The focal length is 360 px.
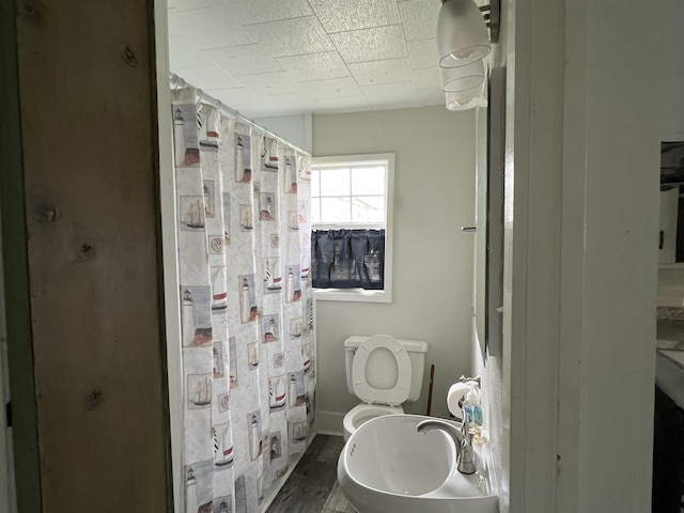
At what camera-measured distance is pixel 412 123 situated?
8.13 ft

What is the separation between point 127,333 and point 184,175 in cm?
72

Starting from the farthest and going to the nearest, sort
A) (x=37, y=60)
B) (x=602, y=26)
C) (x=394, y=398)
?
(x=394, y=398) → (x=37, y=60) → (x=602, y=26)

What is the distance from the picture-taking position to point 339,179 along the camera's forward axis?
274 cm

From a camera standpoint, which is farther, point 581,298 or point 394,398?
point 394,398

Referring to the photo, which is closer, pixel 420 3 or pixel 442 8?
pixel 442 8

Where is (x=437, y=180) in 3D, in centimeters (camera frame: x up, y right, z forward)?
(52, 65, 246)

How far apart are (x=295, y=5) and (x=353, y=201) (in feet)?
4.85

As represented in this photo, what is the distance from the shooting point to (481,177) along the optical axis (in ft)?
3.94

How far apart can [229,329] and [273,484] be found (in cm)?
107

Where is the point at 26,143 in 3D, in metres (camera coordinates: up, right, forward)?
(0.19, -0.53, 0.61)

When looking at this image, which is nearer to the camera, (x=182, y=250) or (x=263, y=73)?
(x=182, y=250)

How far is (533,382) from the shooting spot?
0.48m

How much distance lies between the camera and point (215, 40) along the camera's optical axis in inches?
63.8

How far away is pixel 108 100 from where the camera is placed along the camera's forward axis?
0.79 metres

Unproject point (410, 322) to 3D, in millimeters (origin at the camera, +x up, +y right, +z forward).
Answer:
(-462, 485, 2553)

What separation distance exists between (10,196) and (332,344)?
230 centimetres

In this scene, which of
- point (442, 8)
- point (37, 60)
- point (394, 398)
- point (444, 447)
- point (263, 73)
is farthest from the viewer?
point (394, 398)

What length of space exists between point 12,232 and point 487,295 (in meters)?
0.94

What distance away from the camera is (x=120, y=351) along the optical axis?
0.83 m

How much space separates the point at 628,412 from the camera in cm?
45

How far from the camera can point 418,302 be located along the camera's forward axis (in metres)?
2.54

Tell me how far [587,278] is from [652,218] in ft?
0.33
